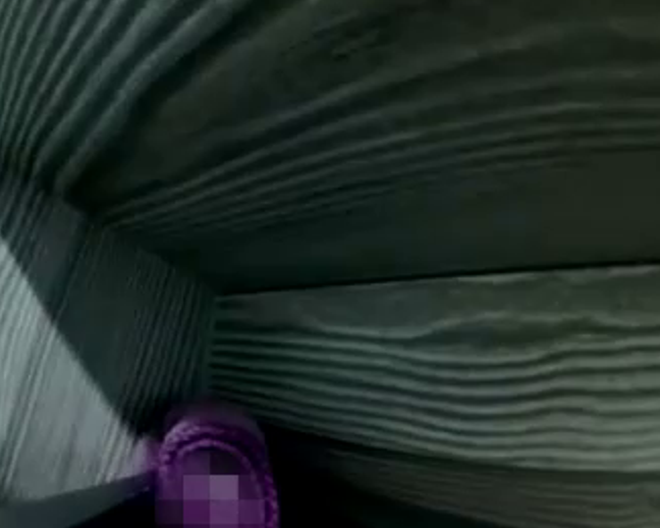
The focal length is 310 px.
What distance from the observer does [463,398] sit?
0.275 ft

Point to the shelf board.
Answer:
[540, 380]

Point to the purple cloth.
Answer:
(214, 504)

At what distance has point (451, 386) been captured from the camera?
8.6 centimetres

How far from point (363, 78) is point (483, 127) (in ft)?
0.072

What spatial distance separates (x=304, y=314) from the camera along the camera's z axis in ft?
0.367

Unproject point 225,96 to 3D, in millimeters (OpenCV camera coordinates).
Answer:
(-16, -28, 47)

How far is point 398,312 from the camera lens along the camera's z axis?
0.100m

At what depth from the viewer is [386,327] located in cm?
10.0

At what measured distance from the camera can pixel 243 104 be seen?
1.93 inches

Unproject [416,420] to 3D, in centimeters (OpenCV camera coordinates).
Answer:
(2.8, 4.5, 8.7)

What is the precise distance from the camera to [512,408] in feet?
0.255

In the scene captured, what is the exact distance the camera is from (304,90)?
0.154 ft
